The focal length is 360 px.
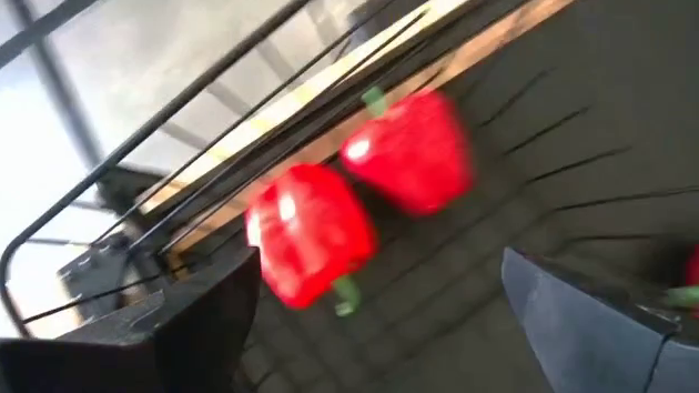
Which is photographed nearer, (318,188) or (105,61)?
(318,188)

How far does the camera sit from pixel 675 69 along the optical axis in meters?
0.24

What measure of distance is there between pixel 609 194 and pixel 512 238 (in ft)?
0.23

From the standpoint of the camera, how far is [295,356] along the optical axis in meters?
0.28

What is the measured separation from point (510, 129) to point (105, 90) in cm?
134.9

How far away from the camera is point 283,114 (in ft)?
0.87

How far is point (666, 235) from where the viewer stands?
238 mm

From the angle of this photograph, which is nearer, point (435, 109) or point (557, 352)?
point (557, 352)

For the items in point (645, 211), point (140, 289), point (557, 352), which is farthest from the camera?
point (140, 289)

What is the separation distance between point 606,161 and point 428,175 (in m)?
0.14

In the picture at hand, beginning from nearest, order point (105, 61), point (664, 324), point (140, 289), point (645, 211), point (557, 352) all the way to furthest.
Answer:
point (664, 324), point (557, 352), point (645, 211), point (140, 289), point (105, 61)

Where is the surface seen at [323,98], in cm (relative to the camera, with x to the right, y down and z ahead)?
(-1.9, -7.1, 26.1)

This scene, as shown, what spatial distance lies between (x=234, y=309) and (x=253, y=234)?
126 mm

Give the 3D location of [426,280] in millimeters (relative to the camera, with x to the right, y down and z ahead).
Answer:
(56, 61, 261)

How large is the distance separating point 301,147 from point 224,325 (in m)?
0.20

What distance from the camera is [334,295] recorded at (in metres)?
0.27

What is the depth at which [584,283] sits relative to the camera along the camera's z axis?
0.256 feet

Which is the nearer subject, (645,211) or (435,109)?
(435,109)

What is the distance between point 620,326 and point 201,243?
0.28m

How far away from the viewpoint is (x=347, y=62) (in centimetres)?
26.0

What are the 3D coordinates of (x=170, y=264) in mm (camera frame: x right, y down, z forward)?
(-144, 55, 288)

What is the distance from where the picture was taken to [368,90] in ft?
0.84

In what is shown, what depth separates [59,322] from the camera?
296 mm
